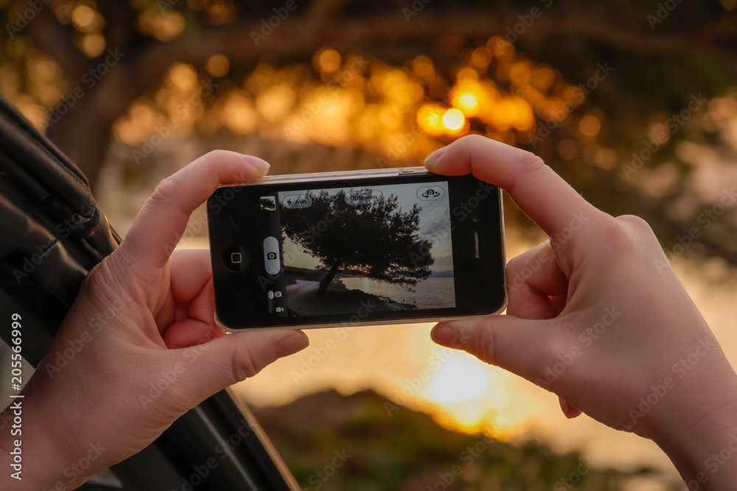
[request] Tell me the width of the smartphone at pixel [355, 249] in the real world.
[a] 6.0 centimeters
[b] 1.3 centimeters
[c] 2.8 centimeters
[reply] a
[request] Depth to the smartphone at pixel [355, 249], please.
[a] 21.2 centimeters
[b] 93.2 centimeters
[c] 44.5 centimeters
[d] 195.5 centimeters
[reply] a
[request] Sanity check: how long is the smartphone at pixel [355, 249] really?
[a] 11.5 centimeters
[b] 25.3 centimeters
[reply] a
